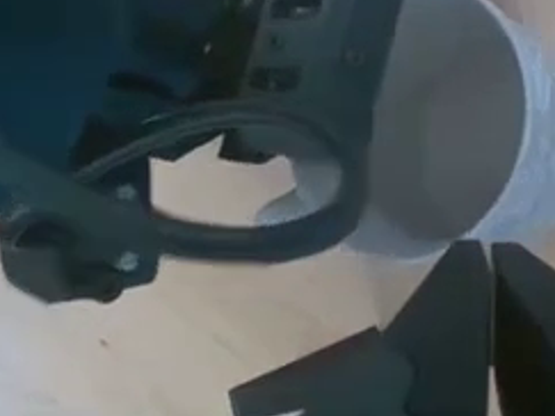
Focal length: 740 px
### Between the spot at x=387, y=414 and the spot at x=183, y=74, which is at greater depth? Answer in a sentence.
The spot at x=183, y=74 is the more distant one.

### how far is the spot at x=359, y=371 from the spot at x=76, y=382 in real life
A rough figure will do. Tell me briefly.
Estimated: 47 centimeters.

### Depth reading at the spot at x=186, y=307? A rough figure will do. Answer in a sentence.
It's about 48 centimeters away.

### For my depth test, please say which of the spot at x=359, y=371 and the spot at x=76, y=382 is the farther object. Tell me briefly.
Farther: the spot at x=76, y=382

